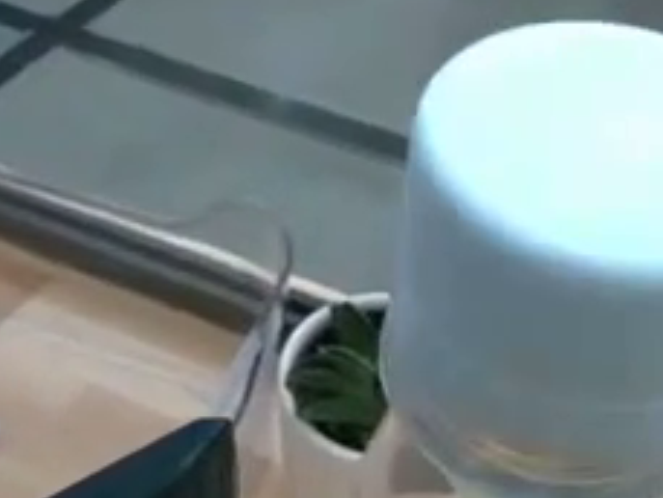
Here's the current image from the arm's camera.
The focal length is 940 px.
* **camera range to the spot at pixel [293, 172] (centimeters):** 185.6
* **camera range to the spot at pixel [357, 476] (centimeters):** 30.5
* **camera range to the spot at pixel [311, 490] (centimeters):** 33.1
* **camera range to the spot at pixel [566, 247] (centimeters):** 6.0
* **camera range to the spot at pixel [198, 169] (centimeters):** 186.0
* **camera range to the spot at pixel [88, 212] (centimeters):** 46.3
